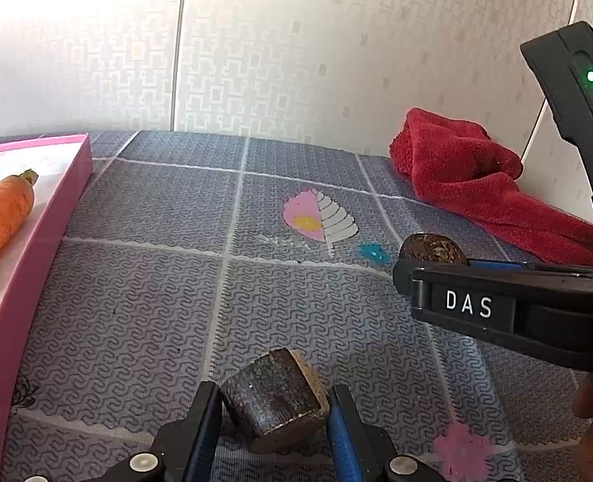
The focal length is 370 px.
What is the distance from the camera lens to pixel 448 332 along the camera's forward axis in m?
0.175

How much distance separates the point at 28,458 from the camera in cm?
8.2

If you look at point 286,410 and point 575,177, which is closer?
point 286,410

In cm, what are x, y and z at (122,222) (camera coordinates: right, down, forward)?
(-10.1, -1.4, 19.9)

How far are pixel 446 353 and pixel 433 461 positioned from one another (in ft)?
0.195

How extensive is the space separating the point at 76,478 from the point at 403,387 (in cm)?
13.1

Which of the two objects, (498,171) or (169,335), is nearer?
(169,335)

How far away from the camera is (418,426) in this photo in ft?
0.417

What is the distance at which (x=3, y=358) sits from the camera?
0.310ft

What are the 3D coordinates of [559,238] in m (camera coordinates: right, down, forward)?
(0.213, -0.011, 0.243)

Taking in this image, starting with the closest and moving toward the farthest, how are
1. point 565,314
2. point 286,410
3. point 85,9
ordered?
1. point 565,314
2. point 286,410
3. point 85,9

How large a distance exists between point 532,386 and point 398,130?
0.279 m

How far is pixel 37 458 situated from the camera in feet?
0.274

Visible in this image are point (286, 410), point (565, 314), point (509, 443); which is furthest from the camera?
point (509, 443)

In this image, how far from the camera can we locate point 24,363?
0.111 m

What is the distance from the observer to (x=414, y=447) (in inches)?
4.68

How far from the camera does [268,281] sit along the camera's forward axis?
179 mm

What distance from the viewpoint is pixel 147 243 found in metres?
0.186

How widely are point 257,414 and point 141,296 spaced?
0.088 m

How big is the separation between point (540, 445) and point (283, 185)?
233 mm

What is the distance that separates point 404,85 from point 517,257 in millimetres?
192

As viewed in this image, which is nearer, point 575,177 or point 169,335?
point 169,335

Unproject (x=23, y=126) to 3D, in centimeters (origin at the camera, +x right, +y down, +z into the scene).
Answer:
(-28.4, -13.6, 30.0)
